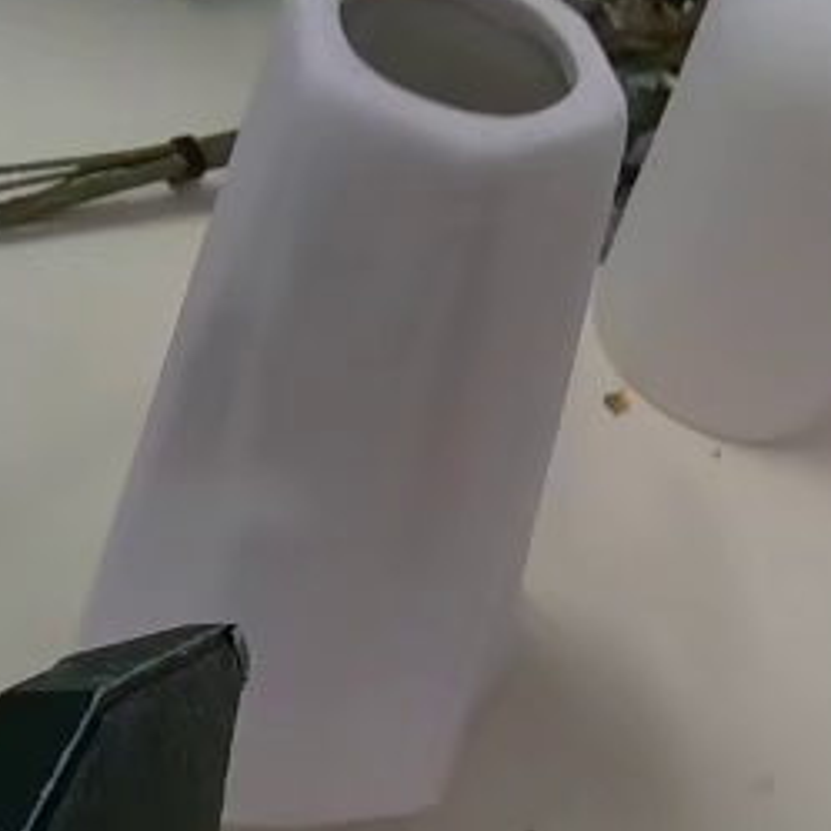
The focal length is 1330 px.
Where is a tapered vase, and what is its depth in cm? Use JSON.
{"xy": [368, 375], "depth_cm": 16.7}
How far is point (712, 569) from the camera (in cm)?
31.9
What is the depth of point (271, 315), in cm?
16.6
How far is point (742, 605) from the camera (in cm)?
31.5
